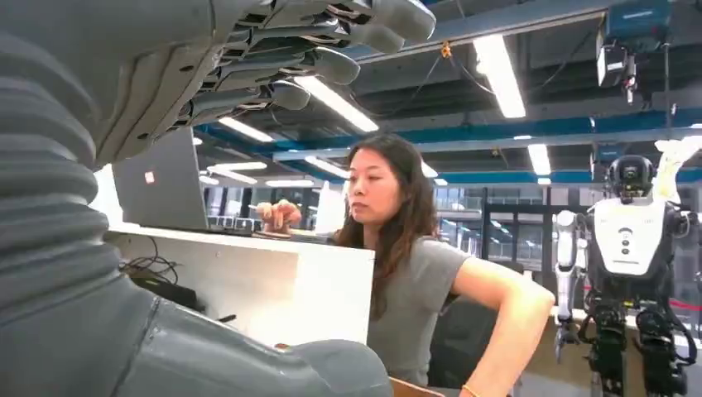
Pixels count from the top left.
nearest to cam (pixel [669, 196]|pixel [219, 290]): pixel [219, 290]
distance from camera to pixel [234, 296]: 581 millimeters
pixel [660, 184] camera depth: 1704 millimeters
